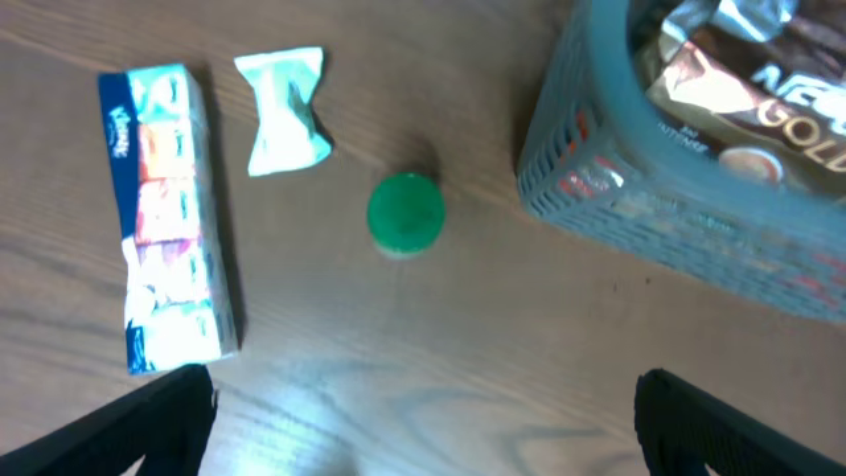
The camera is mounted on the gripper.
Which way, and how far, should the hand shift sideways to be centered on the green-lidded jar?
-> 1.6 centimeters left
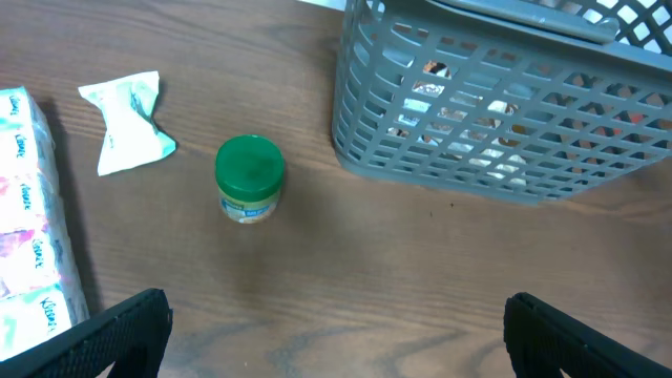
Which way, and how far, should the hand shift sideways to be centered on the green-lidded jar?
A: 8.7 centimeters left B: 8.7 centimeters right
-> A
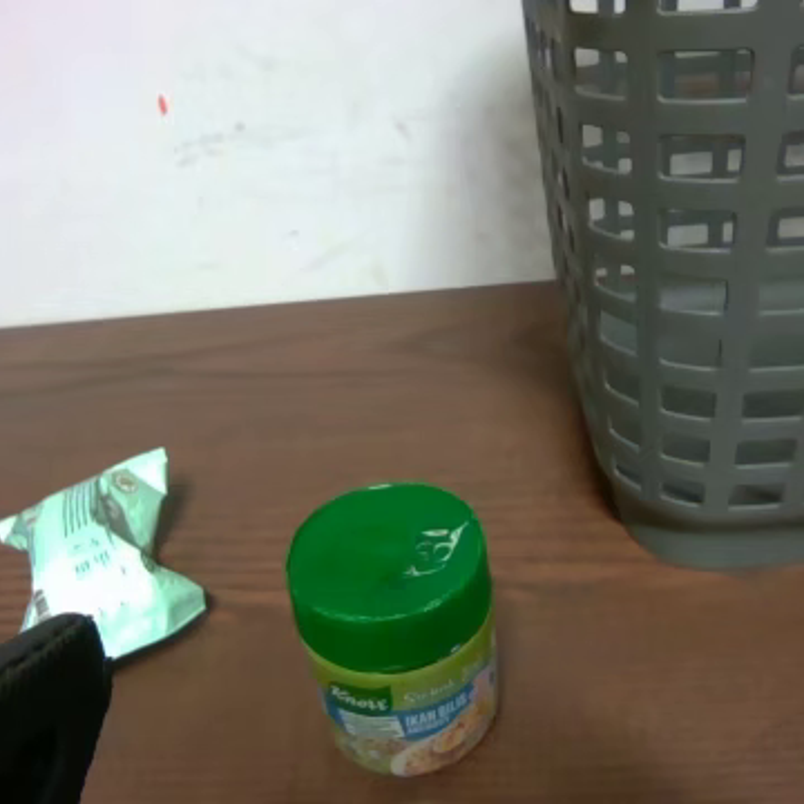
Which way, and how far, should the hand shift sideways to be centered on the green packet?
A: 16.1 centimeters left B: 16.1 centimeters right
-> A
